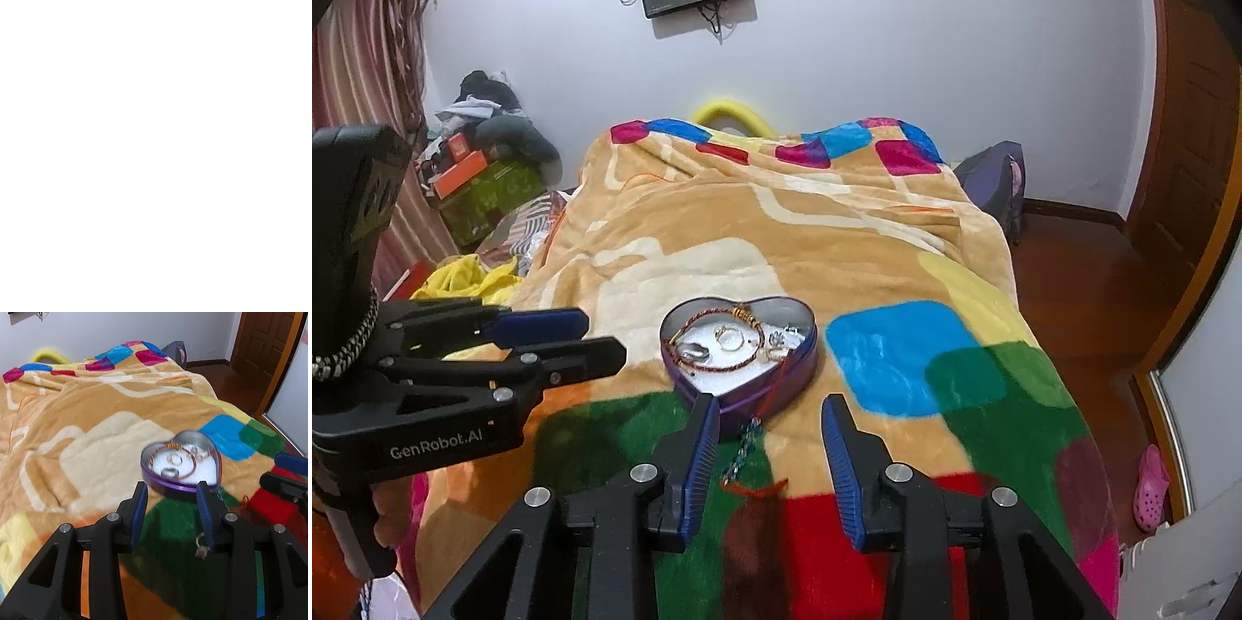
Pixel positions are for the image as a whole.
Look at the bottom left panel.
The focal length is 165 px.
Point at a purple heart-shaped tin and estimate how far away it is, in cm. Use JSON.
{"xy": [156, 481], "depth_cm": 18.1}
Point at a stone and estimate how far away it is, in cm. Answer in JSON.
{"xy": [202, 548], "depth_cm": 14.9}
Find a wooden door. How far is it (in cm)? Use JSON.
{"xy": [268, 323], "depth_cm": 114.8}
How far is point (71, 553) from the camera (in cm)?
5.1
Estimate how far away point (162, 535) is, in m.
0.16
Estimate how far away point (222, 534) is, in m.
0.07
